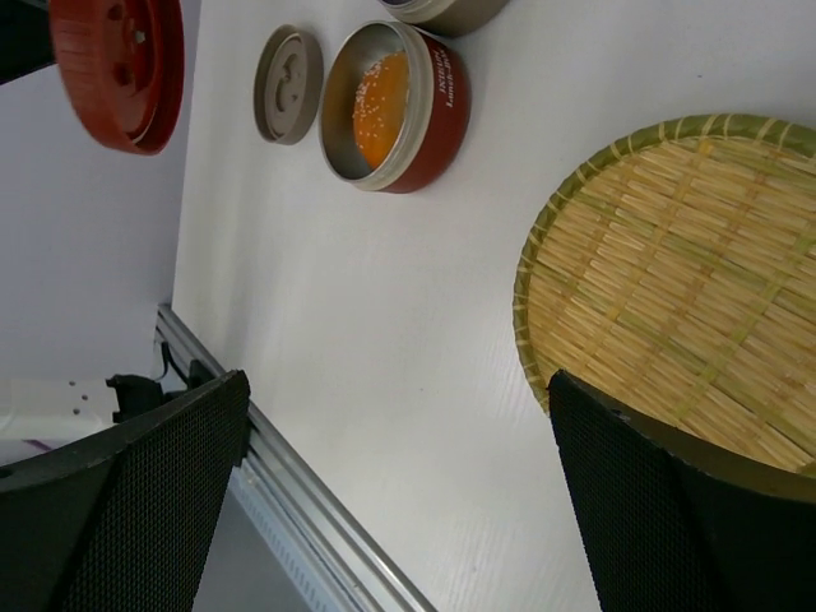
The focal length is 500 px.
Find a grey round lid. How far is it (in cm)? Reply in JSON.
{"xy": [290, 66], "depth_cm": 52.3}
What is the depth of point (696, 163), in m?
0.227
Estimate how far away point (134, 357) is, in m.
0.911
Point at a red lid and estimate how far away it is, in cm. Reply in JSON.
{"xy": [117, 47], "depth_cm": 23.0}
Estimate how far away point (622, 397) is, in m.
0.261
